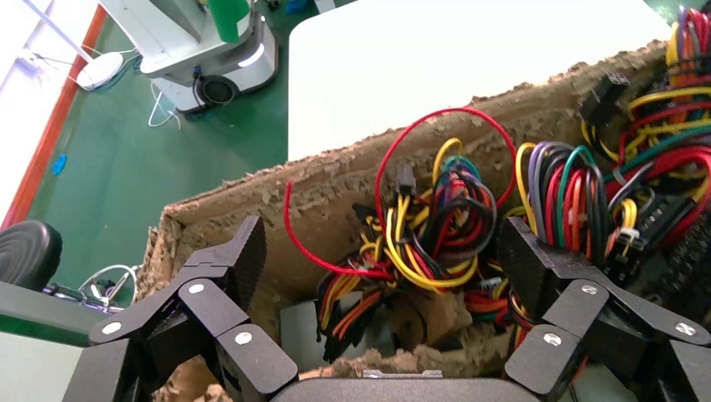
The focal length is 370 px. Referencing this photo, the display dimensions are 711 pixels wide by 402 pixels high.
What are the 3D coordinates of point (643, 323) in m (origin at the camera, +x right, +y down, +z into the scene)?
(0.070, 0.029, 0.088)

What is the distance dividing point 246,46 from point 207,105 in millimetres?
379

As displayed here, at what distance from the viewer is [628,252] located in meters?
0.14

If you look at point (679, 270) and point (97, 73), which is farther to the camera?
point (97, 73)

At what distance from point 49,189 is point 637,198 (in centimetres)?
262.5

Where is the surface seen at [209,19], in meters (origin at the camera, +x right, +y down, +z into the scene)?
(-0.725, -0.904, 1.766)

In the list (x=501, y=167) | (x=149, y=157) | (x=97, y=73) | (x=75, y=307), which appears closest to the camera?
(x=501, y=167)

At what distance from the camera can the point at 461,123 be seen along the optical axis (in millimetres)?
184

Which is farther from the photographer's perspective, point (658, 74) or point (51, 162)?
point (51, 162)

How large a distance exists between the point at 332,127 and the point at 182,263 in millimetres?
434

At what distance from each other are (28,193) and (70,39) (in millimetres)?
1126

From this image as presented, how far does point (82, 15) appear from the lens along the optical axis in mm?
2804

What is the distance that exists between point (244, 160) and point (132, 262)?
25.17 inches

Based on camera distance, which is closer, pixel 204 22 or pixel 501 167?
pixel 501 167

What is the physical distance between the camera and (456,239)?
7.21 inches

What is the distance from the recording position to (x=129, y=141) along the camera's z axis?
2020 mm

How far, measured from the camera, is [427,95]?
0.58m

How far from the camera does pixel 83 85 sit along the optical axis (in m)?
2.45

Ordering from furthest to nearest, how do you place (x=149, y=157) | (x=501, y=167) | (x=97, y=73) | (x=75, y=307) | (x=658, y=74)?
(x=97, y=73) > (x=149, y=157) > (x=75, y=307) > (x=501, y=167) > (x=658, y=74)

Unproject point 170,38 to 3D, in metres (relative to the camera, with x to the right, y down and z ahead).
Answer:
(-0.858, -0.761, 1.659)

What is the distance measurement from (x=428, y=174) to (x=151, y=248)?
6.23 inches

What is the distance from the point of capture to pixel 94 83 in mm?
2438

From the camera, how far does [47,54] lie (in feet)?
7.82
